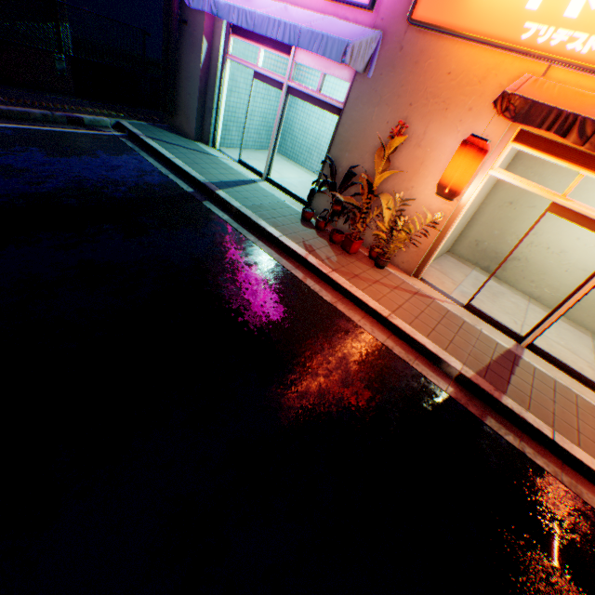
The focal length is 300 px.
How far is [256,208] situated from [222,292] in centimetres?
309

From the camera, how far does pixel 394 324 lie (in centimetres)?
509

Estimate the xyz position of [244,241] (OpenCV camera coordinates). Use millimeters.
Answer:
(-1083, -1159, 6133)

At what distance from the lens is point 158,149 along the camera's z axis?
810 cm

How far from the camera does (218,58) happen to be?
829 cm

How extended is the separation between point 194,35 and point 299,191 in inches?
197

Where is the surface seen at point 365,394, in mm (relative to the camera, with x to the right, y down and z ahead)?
(915, 1301, 3984)

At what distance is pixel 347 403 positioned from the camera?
149 inches

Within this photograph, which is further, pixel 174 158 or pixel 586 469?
pixel 174 158

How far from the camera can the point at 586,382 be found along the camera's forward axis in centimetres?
541

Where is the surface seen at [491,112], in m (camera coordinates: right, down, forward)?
(3.24, -3.08, 4.97)

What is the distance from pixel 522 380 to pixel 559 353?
1.96 meters

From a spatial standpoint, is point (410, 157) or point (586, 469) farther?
point (410, 157)

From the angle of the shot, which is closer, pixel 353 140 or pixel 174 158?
pixel 353 140

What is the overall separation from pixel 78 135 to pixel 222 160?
366cm

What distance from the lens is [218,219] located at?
649 cm

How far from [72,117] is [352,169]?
7725 mm

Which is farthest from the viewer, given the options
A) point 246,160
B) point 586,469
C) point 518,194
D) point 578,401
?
point 246,160

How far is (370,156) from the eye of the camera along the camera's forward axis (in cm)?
645

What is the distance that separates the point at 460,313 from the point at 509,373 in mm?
1460

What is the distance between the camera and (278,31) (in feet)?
19.7

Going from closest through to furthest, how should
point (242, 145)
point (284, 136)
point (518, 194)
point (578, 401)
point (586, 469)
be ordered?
point (586, 469) < point (578, 401) < point (518, 194) < point (242, 145) < point (284, 136)

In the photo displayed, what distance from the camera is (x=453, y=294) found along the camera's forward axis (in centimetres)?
670
